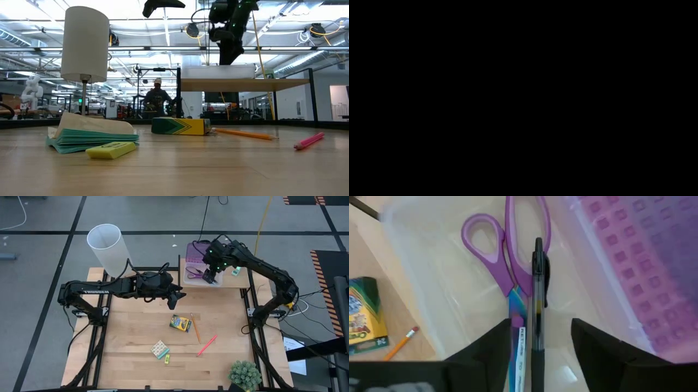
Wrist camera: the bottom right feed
Is the purple-handled scissors at (512, 250) less than 2 inches from the gripper's fingertips?
=> no
would 2 inches of forward travel leave the gripper short of the black pen at (538, 288)
=> no
